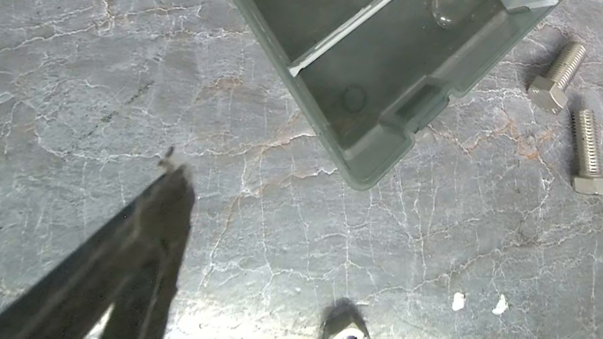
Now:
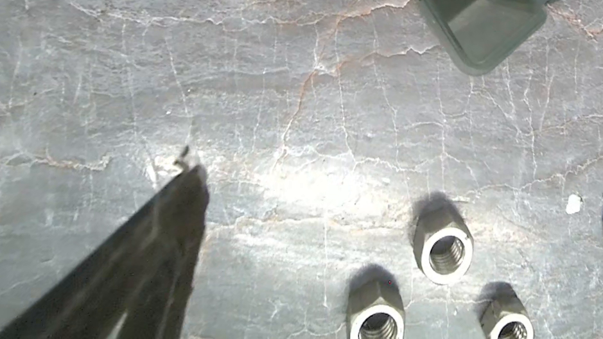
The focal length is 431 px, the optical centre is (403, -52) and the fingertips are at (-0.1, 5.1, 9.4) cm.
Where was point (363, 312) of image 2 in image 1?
out of view
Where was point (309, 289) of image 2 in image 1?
out of view
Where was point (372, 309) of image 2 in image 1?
out of view
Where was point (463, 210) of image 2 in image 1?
[364, 313]
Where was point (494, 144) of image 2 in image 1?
[390, 250]
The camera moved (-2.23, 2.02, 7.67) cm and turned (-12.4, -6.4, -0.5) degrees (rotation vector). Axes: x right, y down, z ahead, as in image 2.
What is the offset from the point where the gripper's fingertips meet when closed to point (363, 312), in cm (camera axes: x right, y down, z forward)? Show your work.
In image 1: out of view, so can't triangulate
Depth by eye: about 18.2 cm
Right of the camera: about -1.8 cm
Down from the camera: about 14.4 cm
From the fingertips = (right, down, depth) - fingertips = (-1.8, 14.4, 18.2) - (-0.1, 5.1, 9.4) = (-1.7, 9.3, 8.8) cm
Would the fingertips close on that exact spot? no
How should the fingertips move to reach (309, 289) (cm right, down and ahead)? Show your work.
In image 1: out of view, so can't triangulate
Depth by eye: about 18.8 cm
Right of the camera: about -4.1 cm
Down from the camera: about 14.0 cm
From the fingertips = (right, down, depth) - fingertips = (-4.1, 14.0, 18.8) - (-0.1, 5.1, 9.4) = (-4.0, 8.9, 9.4) cm
Would the fingertips close on that exact spot? no
